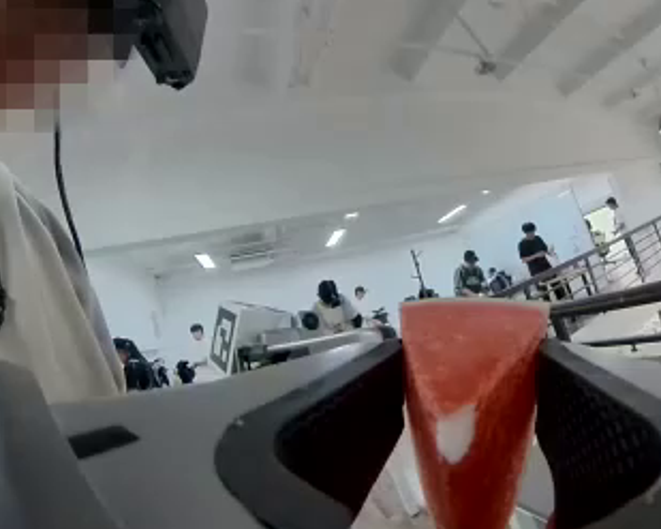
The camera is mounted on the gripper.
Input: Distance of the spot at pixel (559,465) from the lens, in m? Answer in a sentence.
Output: The spot at pixel (559,465) lies at roughly 0.07 m from the camera.
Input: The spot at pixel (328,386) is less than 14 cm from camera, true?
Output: Yes
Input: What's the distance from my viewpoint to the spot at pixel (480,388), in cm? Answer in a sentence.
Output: The estimated depth of the spot at pixel (480,388) from the camera is 8 cm.
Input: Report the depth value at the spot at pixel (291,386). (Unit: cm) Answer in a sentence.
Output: The camera sees the spot at pixel (291,386) at a depth of 8 cm.
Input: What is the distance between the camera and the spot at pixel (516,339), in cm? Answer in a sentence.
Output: The distance from the camera to the spot at pixel (516,339) is 8 cm.
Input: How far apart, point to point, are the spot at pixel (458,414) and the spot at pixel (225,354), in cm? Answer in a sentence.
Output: The vector from the spot at pixel (458,414) to the spot at pixel (225,354) has a length of 25 cm.
